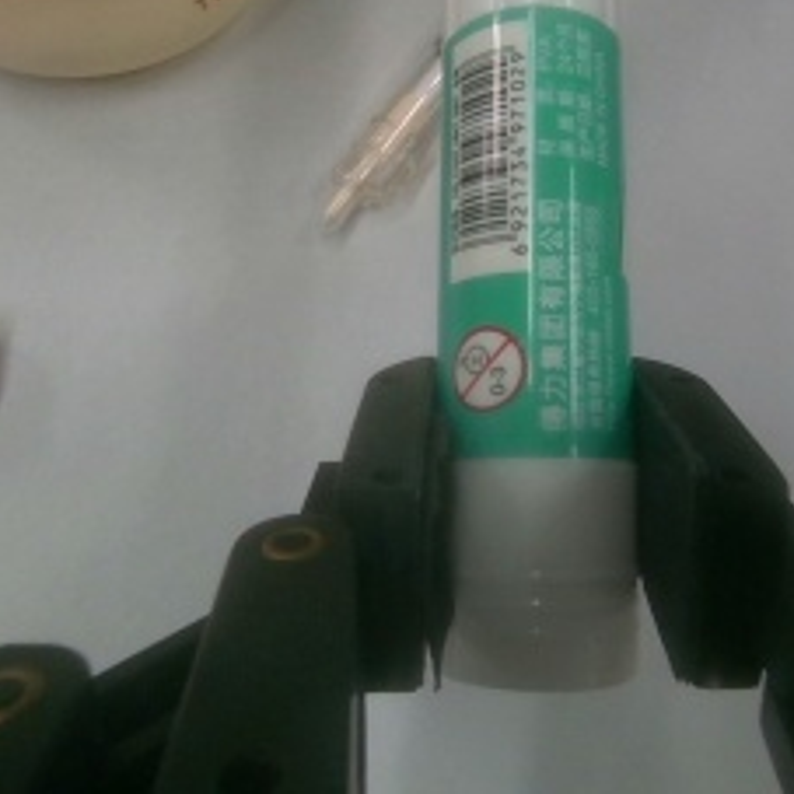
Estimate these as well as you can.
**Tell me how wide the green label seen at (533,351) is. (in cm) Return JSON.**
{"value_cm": 1.9}

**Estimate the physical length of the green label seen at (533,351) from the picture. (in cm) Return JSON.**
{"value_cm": 4.7}

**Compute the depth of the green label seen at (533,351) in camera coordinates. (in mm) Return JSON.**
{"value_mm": 76}

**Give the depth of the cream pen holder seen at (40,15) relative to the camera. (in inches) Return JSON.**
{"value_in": 6.2}

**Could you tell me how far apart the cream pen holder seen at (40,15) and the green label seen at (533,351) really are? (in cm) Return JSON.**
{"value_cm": 14.3}

